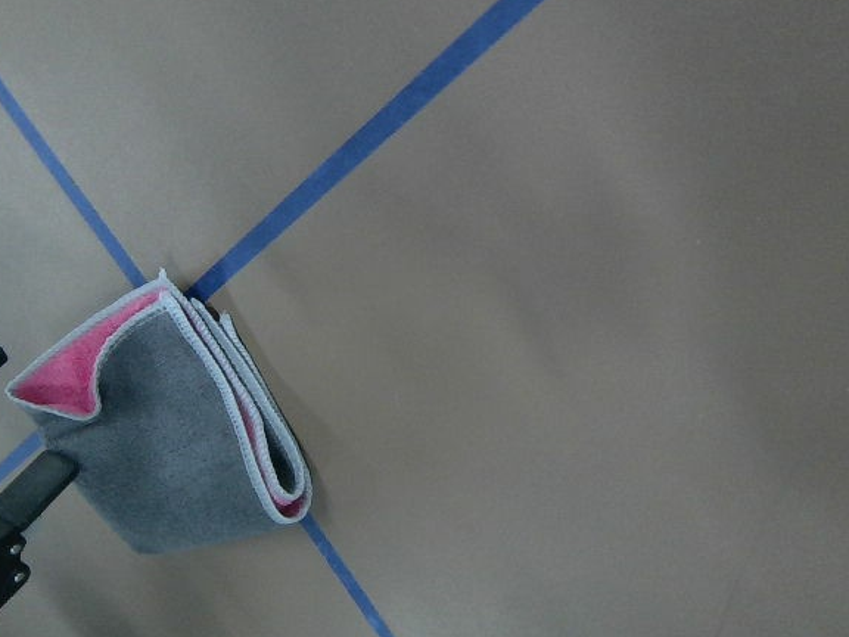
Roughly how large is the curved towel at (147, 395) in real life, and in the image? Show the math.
Physical size ≈ 13.4 cm
Edge pixels: (91, 318), (248, 535)
Apparent size = √((248 - 91)² + (535 - 318)²) = 268 px
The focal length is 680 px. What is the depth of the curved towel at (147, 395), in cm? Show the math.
Distance = focal length · physical size / apparent size = 680 · 13.4 / 268 = 34.0 cm
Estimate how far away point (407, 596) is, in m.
0.331
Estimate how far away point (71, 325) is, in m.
0.379
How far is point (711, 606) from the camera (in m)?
0.265
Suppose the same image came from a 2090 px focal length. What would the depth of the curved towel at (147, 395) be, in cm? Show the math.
Distance = focal length · physical size / apparent size = 2090 · 13.4 / 268 = 104.5 cm
